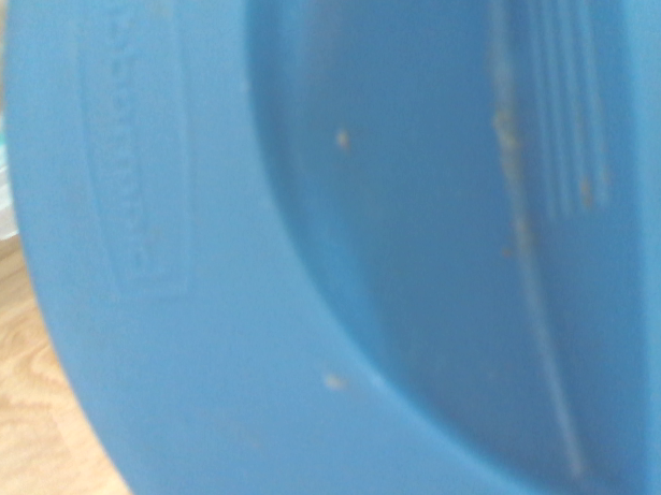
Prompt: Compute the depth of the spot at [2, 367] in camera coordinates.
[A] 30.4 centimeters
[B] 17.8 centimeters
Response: A

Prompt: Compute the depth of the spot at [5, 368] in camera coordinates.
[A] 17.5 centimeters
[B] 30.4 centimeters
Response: B

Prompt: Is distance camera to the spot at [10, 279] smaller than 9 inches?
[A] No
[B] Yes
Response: A

